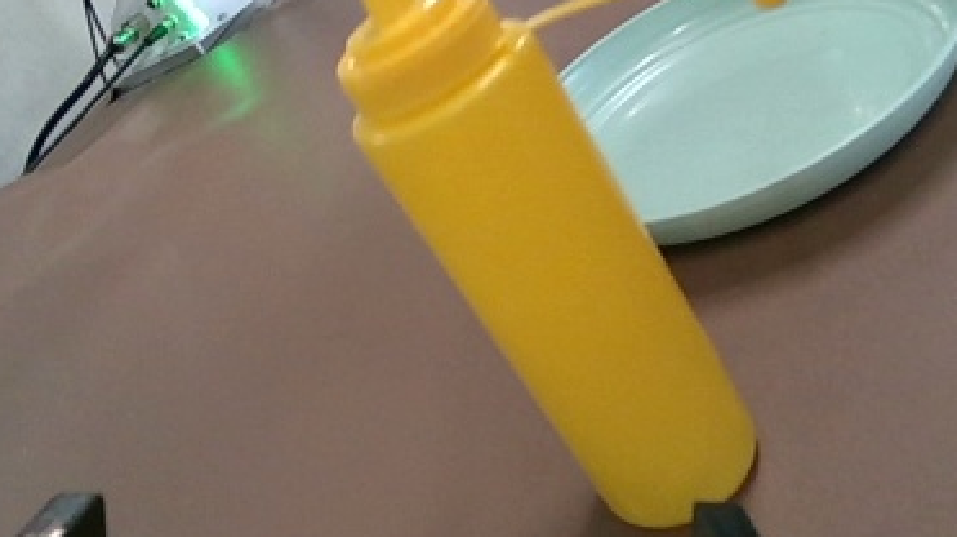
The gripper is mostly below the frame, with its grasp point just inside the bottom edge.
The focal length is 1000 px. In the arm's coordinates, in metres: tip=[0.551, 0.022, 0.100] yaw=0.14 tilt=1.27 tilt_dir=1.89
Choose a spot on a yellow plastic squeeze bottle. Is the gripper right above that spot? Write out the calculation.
Yellow plastic squeeze bottle: at (470, 127)
Spot straight below the gripper: below the picture
Error right in the picture ≈ 0.026 m
Error up in the picture ≈ 0.082 m
Picture right, in the arm's axes = (cos(yaw), sin(yaw)) = (cos(0.14), sin(0.14)) = (0.990, 0.140)
Picture up, in the arm's axes = (-sin(yaw), cos(yaw)) = (-0.140, 0.990)
Move = error right × picture right + error up × picture up = 0.026 × (0.990, 0.140) + 0.082 × (-0.140, 0.990) = (0.014, 0.085) m
Target = tip + move = (0.551, 0.022) + (0.014, 0.085) = (0.565, 0.107) m
Length of the move = √(0.014² + 0.085²) = 0.086 m
Lined up (within 0.02 m)? 0.086 ≥ 0.02, so no
